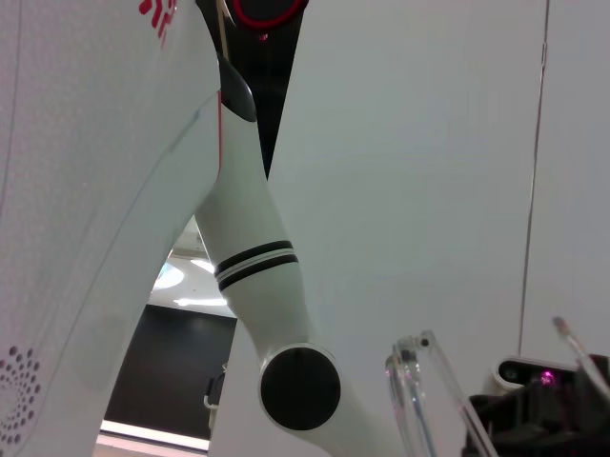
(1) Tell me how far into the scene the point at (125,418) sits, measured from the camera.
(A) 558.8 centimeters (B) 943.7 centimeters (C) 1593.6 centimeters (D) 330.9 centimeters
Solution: (D)
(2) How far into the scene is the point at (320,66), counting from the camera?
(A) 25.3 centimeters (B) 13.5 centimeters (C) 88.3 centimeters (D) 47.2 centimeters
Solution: (C)
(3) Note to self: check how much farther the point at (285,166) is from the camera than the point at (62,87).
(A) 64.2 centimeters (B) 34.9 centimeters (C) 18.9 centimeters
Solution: (A)
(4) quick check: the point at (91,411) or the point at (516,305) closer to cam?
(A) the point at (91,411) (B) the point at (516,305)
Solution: (A)
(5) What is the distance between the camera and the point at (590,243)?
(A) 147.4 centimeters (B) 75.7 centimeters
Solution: (B)
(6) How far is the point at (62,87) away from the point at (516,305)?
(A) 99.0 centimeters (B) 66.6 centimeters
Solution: (B)
